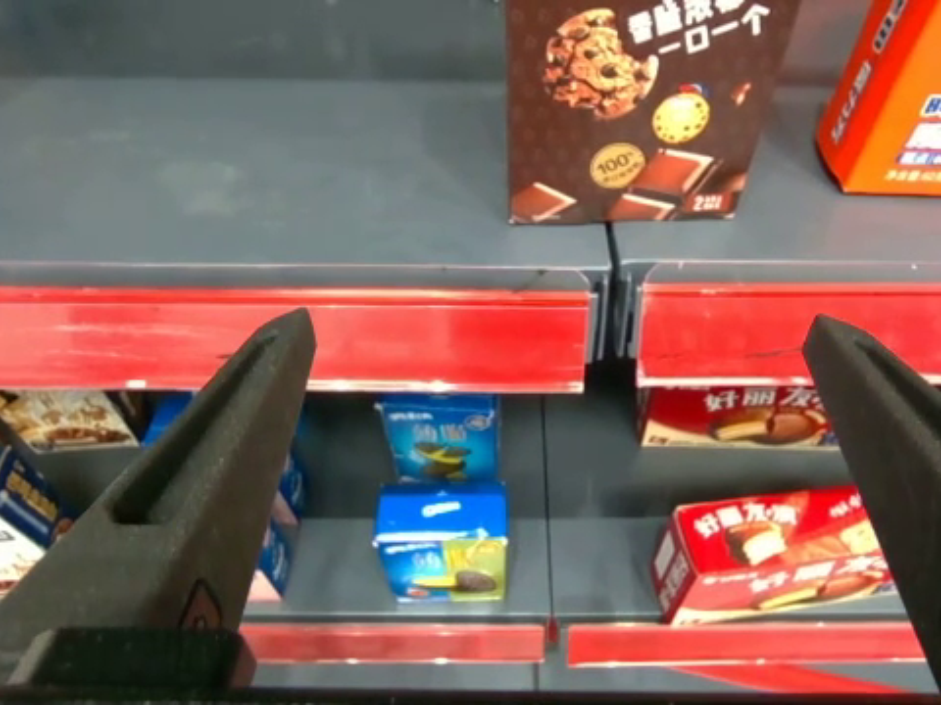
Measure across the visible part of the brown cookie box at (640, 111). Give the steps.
Actual size: about 8.4 cm
Opposite edges: (510, 111), (769, 111)
Size in pixels = 769 - 510 = 259 px
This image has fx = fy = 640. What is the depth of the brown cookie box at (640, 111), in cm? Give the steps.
Depth = focal length * actual size / size in pixels = 640 * 8.4 / 259 = 20.8 cm
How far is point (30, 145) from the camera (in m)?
0.283
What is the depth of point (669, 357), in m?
0.235
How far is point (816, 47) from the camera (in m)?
0.314
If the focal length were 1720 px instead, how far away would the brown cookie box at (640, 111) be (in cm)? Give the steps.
Depth = focal length * actual size / size in pixels = 1720 * 8.4 / 259 = 55.8 cm
